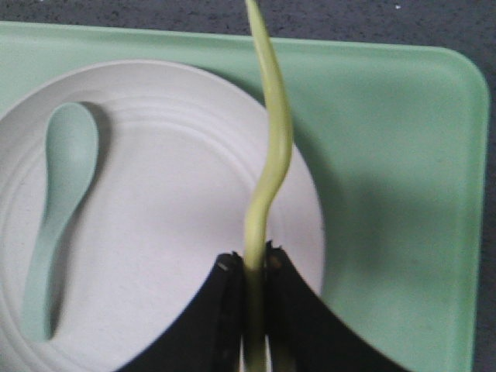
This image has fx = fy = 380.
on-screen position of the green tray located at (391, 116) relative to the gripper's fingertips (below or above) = Above.
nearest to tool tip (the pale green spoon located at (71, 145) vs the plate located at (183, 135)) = The plate.
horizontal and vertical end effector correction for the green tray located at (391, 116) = Right by 88 millimeters, up by 22 millimeters.
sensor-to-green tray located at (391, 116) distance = 242 millimeters.
